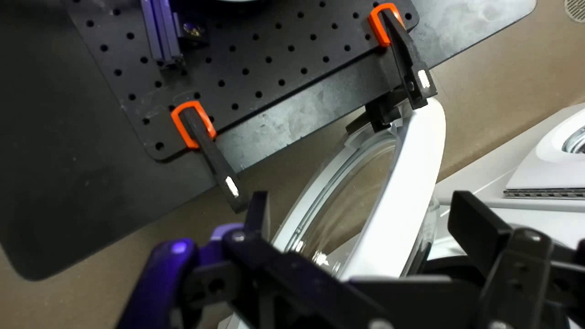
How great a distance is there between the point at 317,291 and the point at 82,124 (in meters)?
0.295

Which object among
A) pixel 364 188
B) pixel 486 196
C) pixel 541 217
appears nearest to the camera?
pixel 541 217

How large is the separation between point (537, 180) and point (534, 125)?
0.617 m

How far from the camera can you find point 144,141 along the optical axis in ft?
0.974

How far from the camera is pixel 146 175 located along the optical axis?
29.9 centimetres

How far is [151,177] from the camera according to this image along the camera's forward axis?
29.9cm

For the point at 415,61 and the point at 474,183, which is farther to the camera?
the point at 474,183

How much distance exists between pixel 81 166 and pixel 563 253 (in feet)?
1.088

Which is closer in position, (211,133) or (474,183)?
(211,133)

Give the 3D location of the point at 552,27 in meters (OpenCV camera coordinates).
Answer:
(0.890, -0.482, 1.164)

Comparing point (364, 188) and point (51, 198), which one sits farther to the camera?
point (364, 188)

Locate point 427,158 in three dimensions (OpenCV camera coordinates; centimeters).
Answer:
(13.1, -0.8, 33.2)

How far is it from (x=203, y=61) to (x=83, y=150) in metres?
0.131

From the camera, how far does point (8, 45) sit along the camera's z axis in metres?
0.293

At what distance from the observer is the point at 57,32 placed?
299mm

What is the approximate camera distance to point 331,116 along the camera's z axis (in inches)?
13.00

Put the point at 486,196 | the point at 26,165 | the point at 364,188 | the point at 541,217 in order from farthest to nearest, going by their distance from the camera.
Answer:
the point at 364,188, the point at 486,196, the point at 541,217, the point at 26,165

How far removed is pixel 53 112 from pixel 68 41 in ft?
0.212

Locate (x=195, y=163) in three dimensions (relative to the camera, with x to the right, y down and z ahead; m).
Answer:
(-0.091, -0.002, 0.305)

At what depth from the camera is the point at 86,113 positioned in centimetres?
29.7

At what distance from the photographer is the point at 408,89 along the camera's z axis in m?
0.329

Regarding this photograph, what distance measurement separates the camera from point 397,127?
383 millimetres

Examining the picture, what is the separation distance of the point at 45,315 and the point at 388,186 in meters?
0.954
